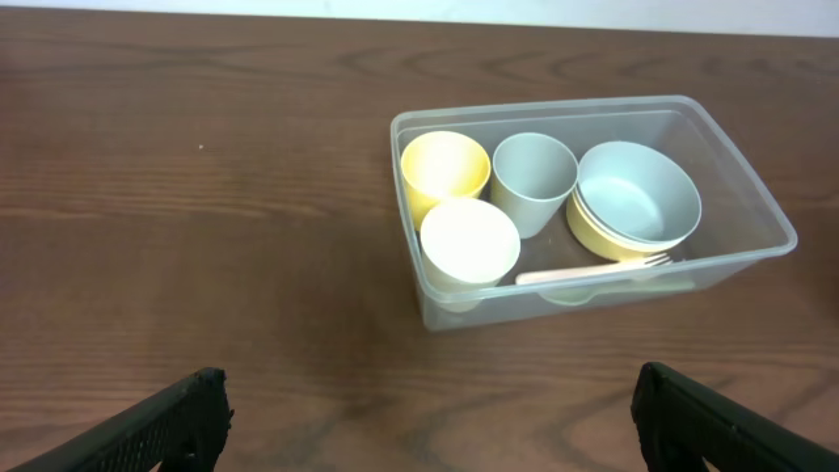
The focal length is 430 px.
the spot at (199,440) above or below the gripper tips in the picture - Below.
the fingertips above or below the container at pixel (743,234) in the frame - Below.
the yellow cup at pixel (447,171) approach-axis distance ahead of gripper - 324 millimetres.
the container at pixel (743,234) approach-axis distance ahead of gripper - 271 millimetres.
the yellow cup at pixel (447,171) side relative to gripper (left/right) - Right.
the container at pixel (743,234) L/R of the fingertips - Right.
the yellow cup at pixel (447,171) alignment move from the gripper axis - 23 millimetres to the right, 51 millimetres down.
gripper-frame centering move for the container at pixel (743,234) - 288 millimetres to the right, 92 millimetres down.
